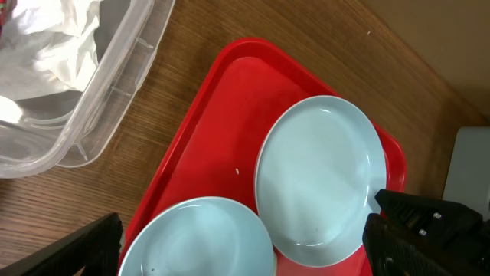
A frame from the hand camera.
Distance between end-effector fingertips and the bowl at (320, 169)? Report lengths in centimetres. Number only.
21.8
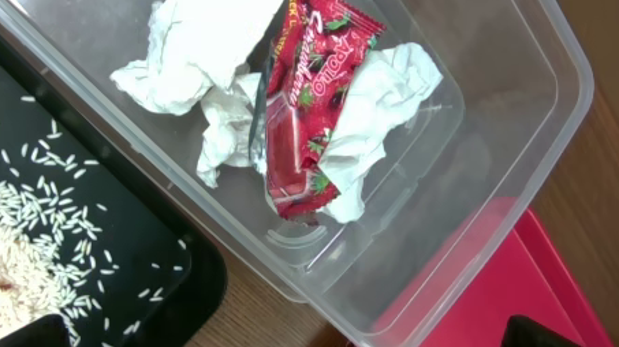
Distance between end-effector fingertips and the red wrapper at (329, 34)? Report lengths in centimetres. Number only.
18.7
